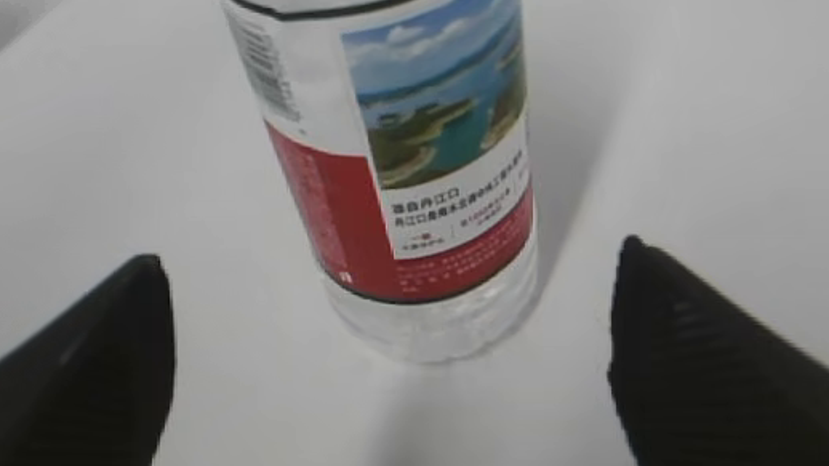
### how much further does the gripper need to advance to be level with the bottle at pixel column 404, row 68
1.6 in

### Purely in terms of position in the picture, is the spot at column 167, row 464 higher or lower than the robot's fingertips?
lower

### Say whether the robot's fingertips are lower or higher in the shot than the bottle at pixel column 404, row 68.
lower

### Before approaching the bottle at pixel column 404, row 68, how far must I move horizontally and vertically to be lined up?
0.1 in right; 0.9 in up

